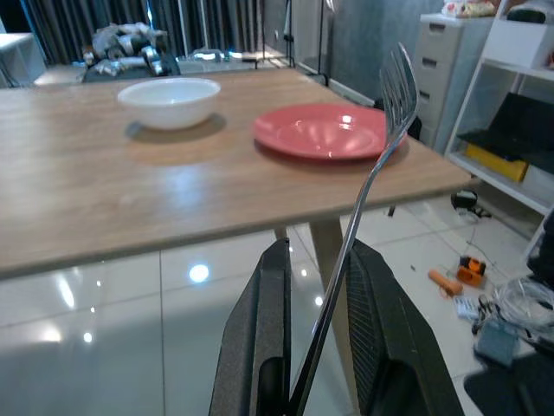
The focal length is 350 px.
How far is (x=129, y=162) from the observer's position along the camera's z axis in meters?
0.424

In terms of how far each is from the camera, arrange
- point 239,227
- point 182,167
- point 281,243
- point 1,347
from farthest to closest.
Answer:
point 1,347 > point 182,167 > point 239,227 > point 281,243

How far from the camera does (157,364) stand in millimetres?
903

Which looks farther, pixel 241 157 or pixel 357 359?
pixel 241 157

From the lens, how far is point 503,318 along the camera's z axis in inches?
39.49

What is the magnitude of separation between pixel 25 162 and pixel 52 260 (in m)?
0.225

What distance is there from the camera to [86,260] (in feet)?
0.921

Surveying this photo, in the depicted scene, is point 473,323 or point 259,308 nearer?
point 259,308

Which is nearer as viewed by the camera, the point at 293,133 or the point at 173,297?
the point at 293,133

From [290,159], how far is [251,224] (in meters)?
0.130

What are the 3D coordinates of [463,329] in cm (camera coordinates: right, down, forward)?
(52.7, 35.9, 99.3)

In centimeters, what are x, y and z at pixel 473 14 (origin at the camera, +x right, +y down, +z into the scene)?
(75.5, -72.8, 135.2)

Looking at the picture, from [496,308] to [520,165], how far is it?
57.2cm

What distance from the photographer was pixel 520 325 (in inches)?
38.71

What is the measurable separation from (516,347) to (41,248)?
42.52 inches

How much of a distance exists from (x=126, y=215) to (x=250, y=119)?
0.904 ft

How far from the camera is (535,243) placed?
121.1 cm

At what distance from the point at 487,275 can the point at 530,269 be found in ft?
0.524

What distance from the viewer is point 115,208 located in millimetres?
337

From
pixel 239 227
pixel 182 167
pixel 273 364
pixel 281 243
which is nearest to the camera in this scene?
pixel 273 364

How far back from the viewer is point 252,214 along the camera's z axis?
0.324 m

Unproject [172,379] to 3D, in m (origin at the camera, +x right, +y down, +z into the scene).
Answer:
(-0.263, 0.438, 0.870)

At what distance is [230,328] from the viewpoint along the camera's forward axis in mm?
76
